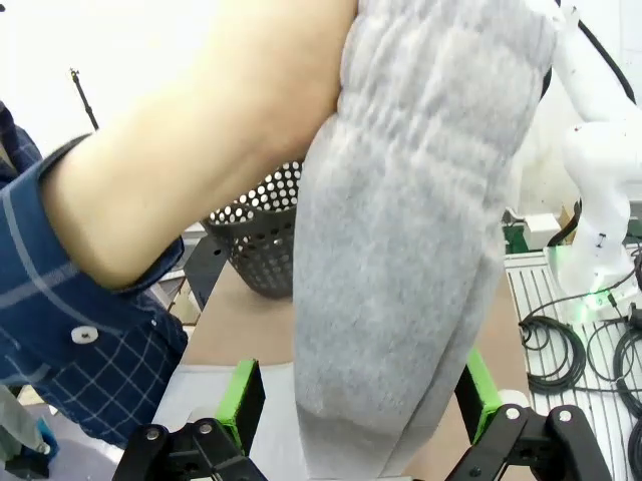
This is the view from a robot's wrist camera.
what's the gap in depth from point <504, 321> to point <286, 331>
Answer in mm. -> 84 mm
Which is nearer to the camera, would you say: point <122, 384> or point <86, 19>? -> Point <122, 384>
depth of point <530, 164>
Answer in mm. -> 1622 mm
